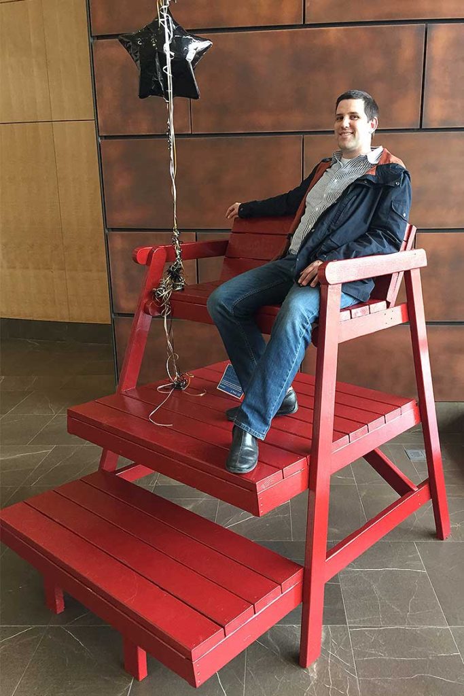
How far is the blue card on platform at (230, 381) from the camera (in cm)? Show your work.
Opposite edges: (230, 364), (218, 390)
Actual size ≈ 11.4 cm
Size in pixels = √((230 - 218)² + (390 - 364)²) = 29 px
Focal length ≈ 580 px
Depth = focal length × actual size / size in pixels = 580 × 11.4 / 29 = 228.0 cm
